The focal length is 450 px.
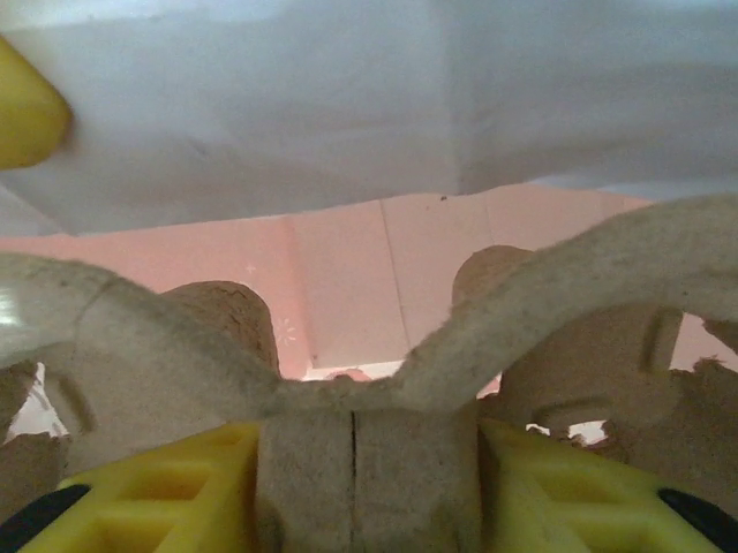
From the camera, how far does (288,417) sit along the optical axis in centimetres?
6.3

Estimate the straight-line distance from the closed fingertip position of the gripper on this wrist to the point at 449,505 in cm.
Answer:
3.3

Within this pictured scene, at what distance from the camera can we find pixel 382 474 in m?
0.062

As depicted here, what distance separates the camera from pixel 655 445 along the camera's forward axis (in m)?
0.091

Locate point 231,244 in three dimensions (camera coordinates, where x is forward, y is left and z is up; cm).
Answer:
(33.0, 9.9, 2.3)

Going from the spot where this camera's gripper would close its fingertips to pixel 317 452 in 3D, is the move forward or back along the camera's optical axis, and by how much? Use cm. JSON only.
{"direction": "back", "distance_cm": 3.1}

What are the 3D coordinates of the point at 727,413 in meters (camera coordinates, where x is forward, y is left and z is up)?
(0.087, -0.070, -0.026)

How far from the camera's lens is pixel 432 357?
6.3 cm

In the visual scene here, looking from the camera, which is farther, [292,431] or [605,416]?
[605,416]

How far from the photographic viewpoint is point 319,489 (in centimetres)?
6.2

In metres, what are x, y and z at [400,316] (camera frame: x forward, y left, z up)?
(0.304, -0.023, -0.027)

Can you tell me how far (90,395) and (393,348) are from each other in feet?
0.744

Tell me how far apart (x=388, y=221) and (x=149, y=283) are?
193 millimetres

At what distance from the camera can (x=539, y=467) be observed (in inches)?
2.77

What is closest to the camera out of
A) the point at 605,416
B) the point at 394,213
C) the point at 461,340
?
the point at 461,340

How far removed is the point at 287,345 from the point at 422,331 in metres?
0.097

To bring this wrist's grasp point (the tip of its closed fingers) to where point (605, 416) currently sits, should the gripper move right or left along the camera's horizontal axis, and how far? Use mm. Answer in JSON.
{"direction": "right", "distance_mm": 47}

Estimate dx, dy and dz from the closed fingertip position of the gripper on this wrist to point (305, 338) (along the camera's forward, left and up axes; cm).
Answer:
(22.7, 4.5, -1.0)

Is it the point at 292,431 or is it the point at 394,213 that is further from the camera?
the point at 394,213

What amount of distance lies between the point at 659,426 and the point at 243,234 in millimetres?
285

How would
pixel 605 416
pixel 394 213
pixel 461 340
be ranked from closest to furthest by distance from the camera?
pixel 461 340, pixel 605 416, pixel 394 213

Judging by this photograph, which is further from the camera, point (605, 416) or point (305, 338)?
point (305, 338)

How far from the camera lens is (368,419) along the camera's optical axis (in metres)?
0.063

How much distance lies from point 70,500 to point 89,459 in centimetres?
4.3

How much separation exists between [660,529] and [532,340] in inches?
1.08

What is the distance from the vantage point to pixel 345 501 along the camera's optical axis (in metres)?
0.062

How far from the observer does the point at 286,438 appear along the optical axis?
6.3cm
